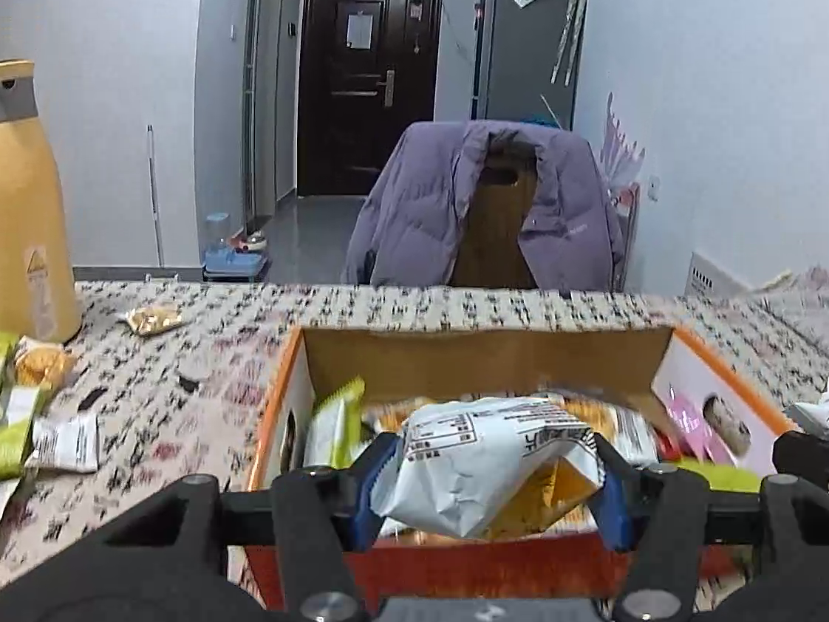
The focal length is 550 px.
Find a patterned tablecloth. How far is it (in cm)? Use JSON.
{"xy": [187, 410], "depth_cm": 40.5}
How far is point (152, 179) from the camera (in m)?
2.335
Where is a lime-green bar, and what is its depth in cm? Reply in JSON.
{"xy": [335, 428], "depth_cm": 33.5}
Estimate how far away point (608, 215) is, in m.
1.282
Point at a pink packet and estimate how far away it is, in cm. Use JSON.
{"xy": [682, 417], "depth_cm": 36.0}
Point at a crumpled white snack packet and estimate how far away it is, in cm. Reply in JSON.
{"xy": [490, 473], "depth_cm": 12.7}
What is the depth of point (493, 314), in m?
0.649
